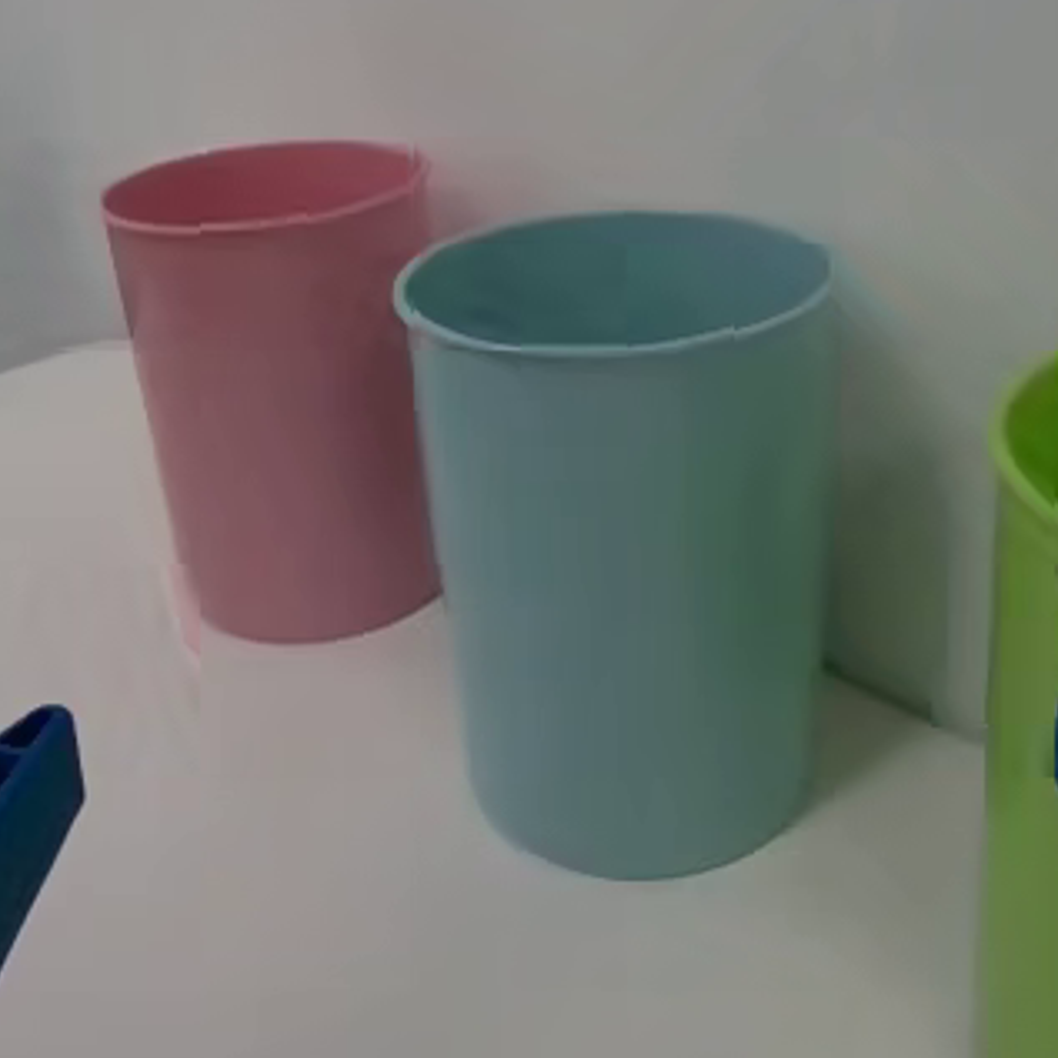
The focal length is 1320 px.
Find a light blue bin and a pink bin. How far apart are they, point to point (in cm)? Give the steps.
Light blue bin: at (625, 472), depth ≈ 43.6 cm
Pink bin: at (272, 355), depth ≈ 60.4 cm
Gap across the image ≈ 15.9 cm
Depth gap = 60.4 − 43.6 = 16.8 cm
Total distance = √(gap across the image² + depth gap²) = √(15.9² + 16.8²) = 23.1 cm
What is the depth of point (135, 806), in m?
0.558
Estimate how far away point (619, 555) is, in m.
0.451
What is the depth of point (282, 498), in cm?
63.5
